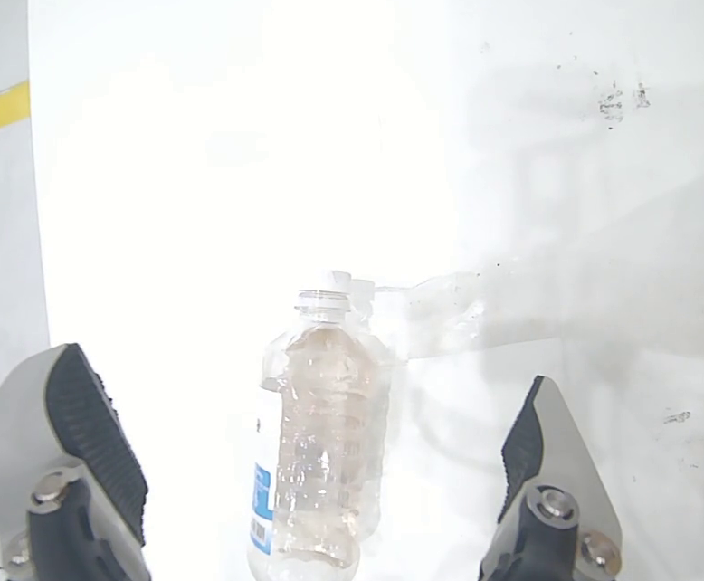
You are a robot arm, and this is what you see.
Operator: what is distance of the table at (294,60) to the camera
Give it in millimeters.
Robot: 292
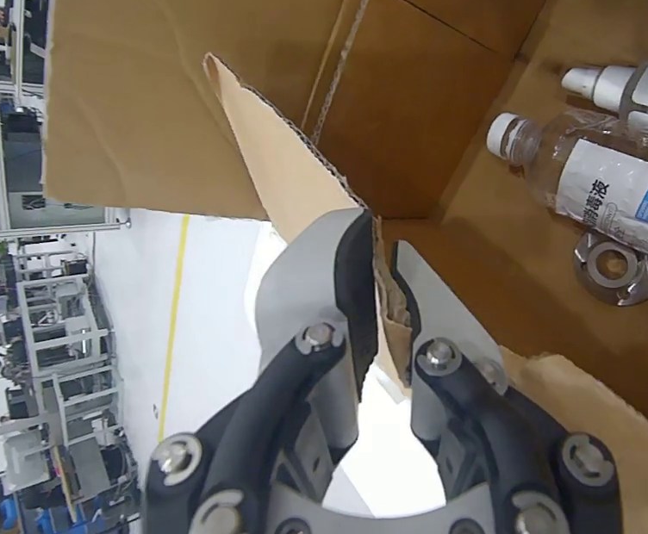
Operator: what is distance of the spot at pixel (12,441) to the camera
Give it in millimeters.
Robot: 4730
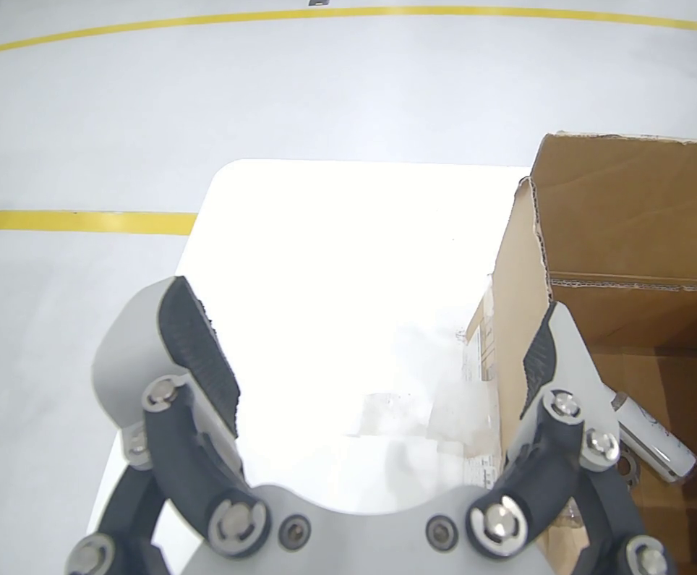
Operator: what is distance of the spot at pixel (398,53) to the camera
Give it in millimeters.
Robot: 1684
